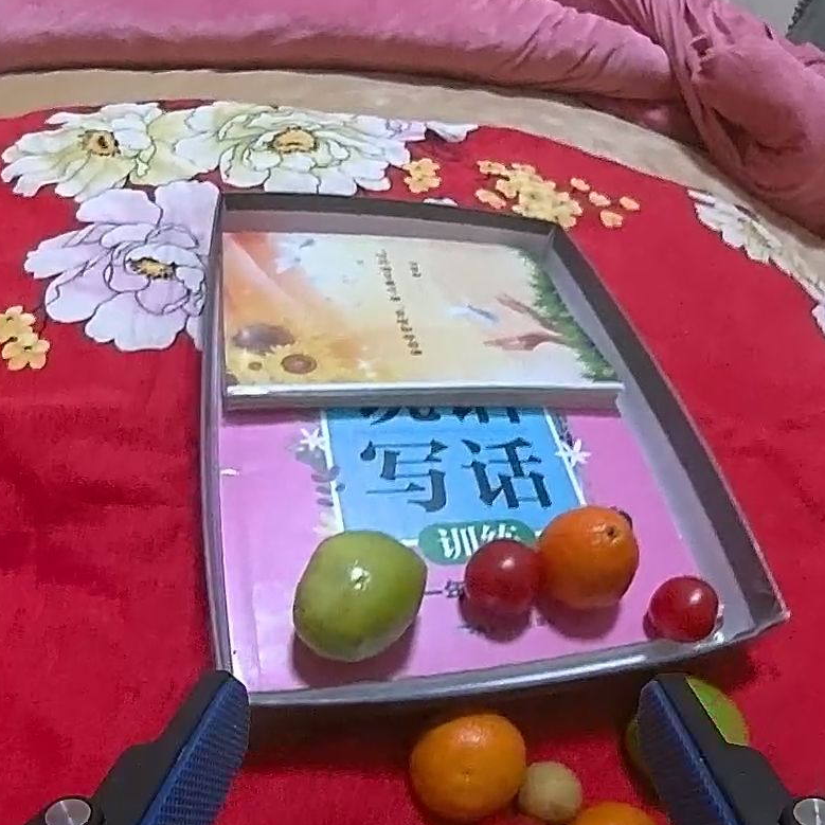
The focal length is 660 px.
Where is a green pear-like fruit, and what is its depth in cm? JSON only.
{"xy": [365, 580], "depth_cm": 20.6}
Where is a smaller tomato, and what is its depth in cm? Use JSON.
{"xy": [683, 609], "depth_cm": 25.2}
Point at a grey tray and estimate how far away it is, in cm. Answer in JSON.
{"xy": [713, 523], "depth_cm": 29.7}
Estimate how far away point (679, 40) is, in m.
0.66
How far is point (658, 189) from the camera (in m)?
0.54
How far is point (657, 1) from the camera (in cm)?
67.6
